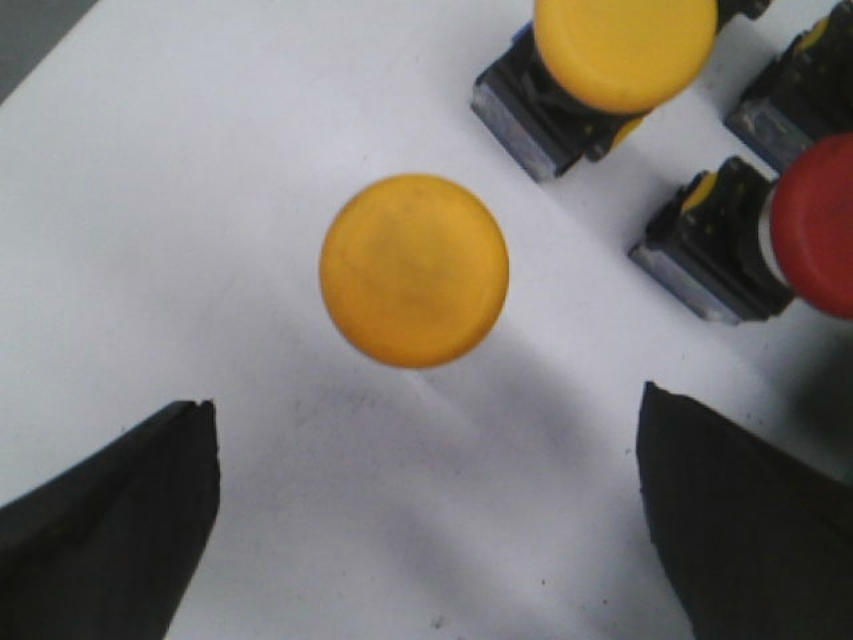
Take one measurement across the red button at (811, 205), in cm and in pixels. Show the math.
Physical size ≈ 3.2 cm
Edges: (811, 148), (811, 303)
Size in pixels = 303 - 148 = 155 px
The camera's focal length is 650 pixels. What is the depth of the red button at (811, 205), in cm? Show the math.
Depth = focal length × physical size / size in pixels = 650 × 3.2 / 155 = 13.4 cm
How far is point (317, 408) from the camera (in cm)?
20.1
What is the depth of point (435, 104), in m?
0.206
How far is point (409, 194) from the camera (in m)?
0.130
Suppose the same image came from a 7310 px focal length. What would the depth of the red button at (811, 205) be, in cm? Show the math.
Depth = focal length × physical size / size in pixels = 7310 × 3.2 / 155 = 150.9 cm
